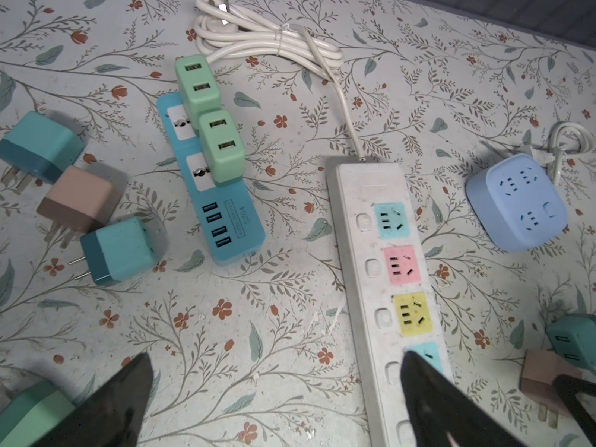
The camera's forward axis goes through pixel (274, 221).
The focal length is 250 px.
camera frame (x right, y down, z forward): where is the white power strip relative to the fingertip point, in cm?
10.8, 2.2, 13.5
